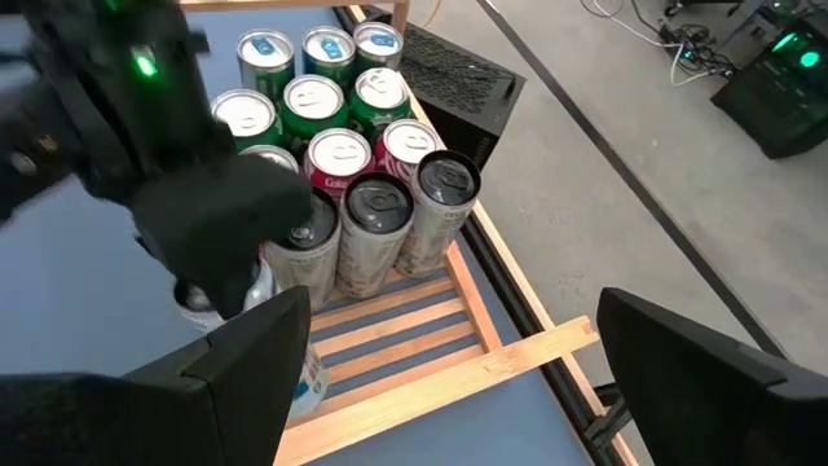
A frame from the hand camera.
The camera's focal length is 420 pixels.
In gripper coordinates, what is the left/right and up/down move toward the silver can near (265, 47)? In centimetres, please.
15.5 cm left, 8.3 cm up
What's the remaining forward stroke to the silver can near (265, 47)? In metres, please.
0.335 m
